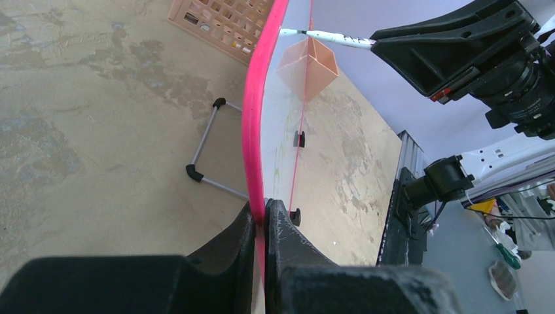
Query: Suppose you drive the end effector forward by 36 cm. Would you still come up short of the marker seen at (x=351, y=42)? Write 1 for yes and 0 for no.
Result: 0
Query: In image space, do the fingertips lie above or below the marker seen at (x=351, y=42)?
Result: below
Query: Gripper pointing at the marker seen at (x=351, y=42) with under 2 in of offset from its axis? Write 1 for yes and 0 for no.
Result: 0
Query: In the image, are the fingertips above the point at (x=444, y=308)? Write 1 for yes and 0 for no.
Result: 1
